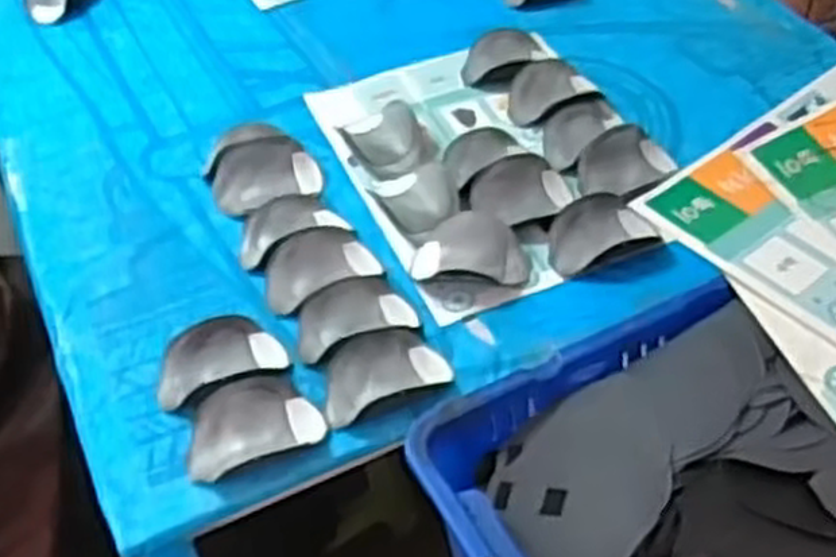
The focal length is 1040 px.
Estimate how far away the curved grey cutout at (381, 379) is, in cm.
113.1
